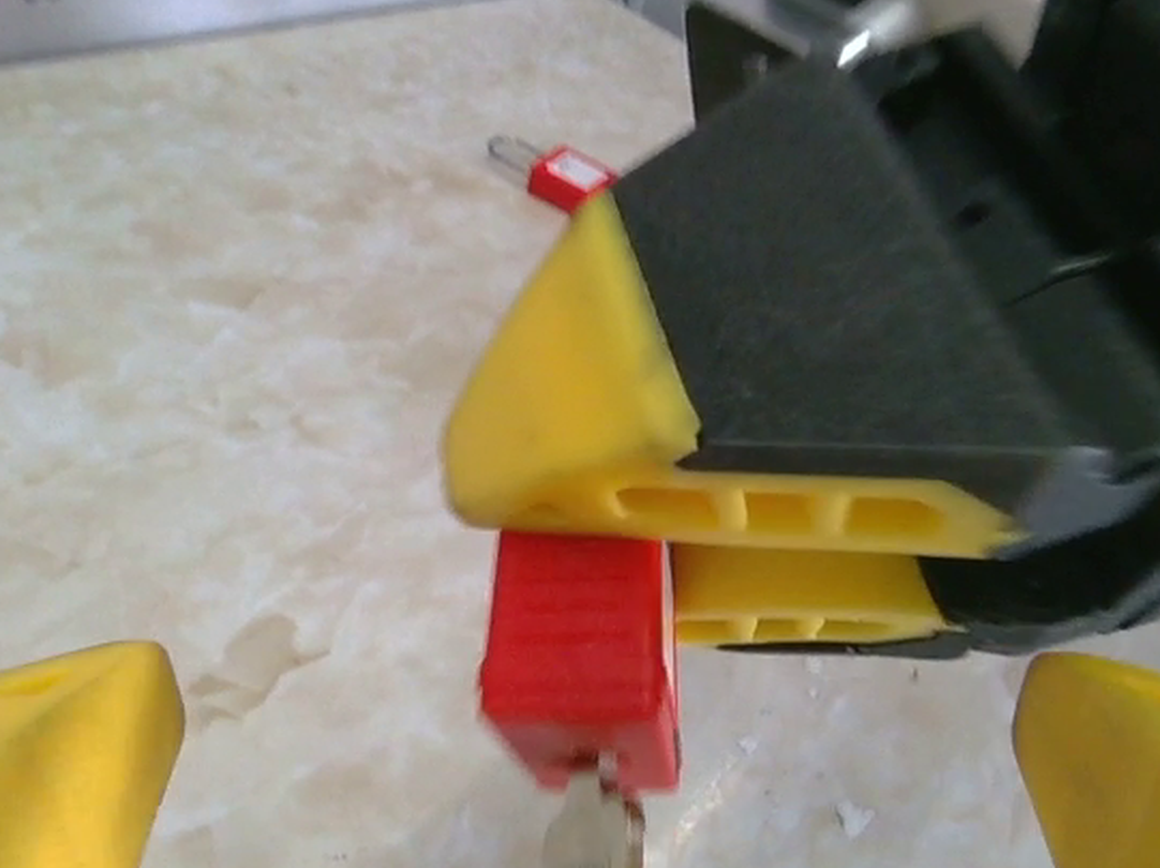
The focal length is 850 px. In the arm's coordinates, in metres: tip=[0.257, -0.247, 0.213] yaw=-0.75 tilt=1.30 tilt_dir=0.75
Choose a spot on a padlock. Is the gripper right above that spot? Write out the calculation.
Padlock: pixel (580, 646)
Where the gripper would land: (597, 692)
Gap right in the image ≈ -0.003 m
Gap up in the image ≈ 0.002 m
Image right, in the arm's axes = (cos(yaw), sin(yaw)) = (cos(-0.75), sin(-0.75)) = (0.732, -0.682)
Image up, in the arm's axes = (-sin(yaw), cos(yaw)) = (0.682, 0.732)
Move = gap right × image right + gap up × image up = -0.003 × (0.732, -0.682) + 0.002 × (0.682, 0.732) = (-0.001, 0.004) m
New position = tip + move = (0.257, -0.247) + (-0.001, 0.004) = (0.256, -0.243) m
Length of the move = √((-0.001)² + 0.004²) = 0.004 m
Lined up (within 0.02 m)? 0.004 < 0.02, so yes
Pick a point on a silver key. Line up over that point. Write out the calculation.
Silver key: pixel (599, 856)
Where the gripper would land: (597, 692)
Gap right in the image ≈ 0.004 m
Gap up in the image ≈ -0.013 m
Image right, in the arm's axes = (cos(yaw), sin(yaw)) = (cos(-0.75), sin(-0.75)) = (0.732, -0.682)
Image up, in the arm's axes = (-sin(yaw), cos(yaw)) = (0.682, 0.732)
Move = gap right × image right + gap up × image up = 0.004 × (0.732, -0.682) + (-0.013) × (0.682, 0.732) = (-0.006, -0.012) m
New position = tip + move = (0.257, -0.247) + (-0.006, -0.012) = (0.251, -0.259) m
Length of the move = √((-0.006)² + (-0.012)²) = 0.013 m
Lined up before the move (within 0.02 m)? 0.013 < 0.02, so yes
